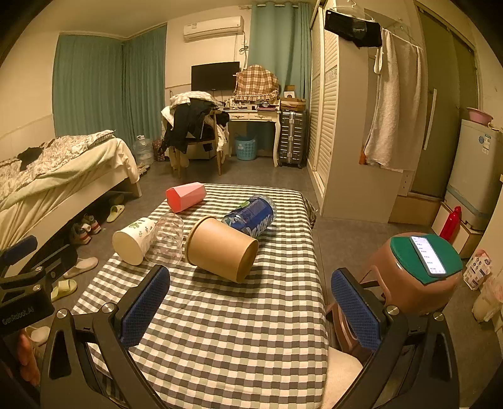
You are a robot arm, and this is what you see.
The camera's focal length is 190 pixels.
Prompt: Suppose the lens is sharp at the distance of the pink cup at [185, 195]. Is the brown paper cup at [222, 249] blurry from being in front of the focus or behind the focus?
Response: in front of the focus

Prompt: A laser rangefinder at the camera fires one pulse that strikes both the pink cup at [185, 195] and the brown paper cup at [222, 249]. Does the reflection off the pink cup at [185, 195] come back later?
Response: yes

